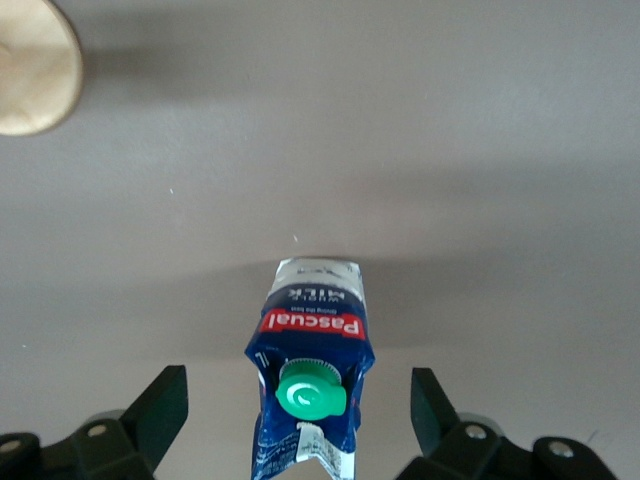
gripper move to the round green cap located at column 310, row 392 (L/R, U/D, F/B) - right: 0.004 m / down: 0.014 m / forward: 0.027 m
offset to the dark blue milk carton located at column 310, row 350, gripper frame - right: 0.004 m / up: 0.004 m / forward: 0.037 m
